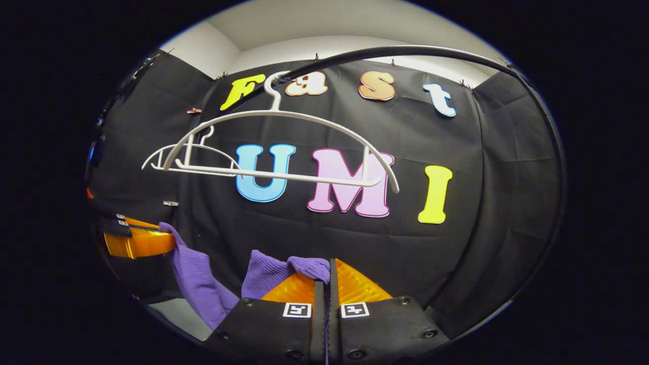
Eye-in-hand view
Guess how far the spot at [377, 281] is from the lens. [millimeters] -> The spot at [377, 281] sits about 623 millimeters away.
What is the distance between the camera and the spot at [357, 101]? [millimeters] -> Looks like 682 millimeters.
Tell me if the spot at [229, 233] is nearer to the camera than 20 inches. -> No.
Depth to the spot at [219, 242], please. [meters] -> It's 0.715 meters away.
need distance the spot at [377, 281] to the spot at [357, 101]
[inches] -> That's roughly 38.9 inches.
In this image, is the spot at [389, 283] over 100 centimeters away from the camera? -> No.
